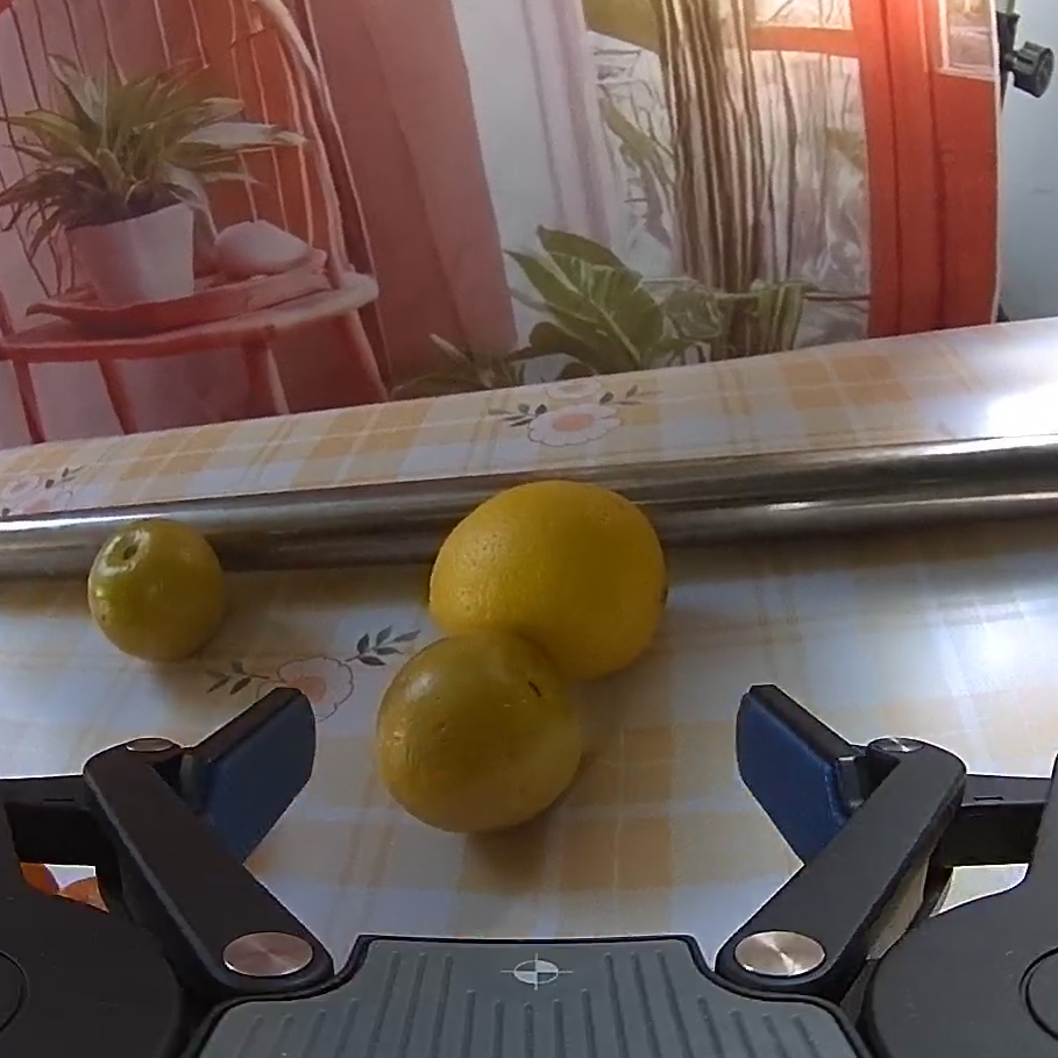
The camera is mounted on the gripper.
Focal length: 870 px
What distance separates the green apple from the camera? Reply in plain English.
About 25.5 centimetres from the camera.
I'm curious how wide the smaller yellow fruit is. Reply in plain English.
Best guess: 4.7 centimetres.
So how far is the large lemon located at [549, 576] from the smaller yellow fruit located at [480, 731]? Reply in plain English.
The distance is about 4.5 centimetres.
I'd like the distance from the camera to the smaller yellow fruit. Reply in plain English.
Looks like 17.7 centimetres.
